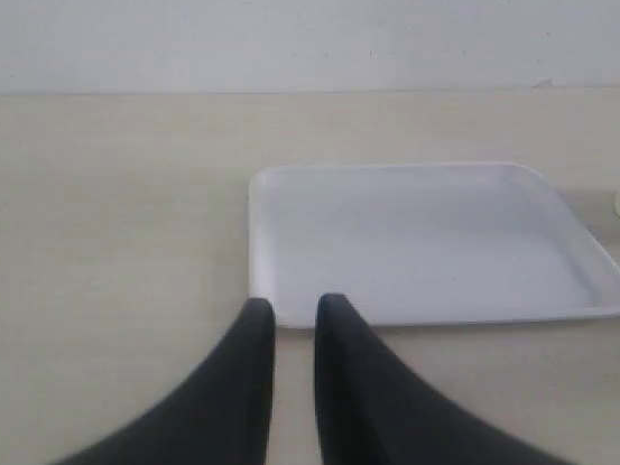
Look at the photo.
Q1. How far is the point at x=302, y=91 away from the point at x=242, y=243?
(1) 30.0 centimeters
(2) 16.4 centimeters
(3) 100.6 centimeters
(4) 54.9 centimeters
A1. (1)

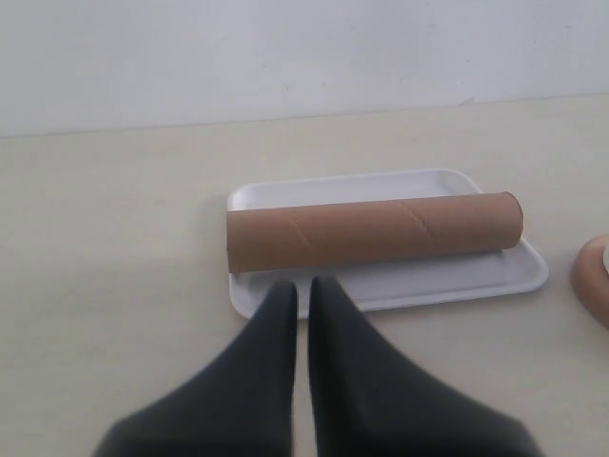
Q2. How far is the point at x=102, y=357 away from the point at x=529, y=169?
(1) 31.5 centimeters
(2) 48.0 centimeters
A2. (2)

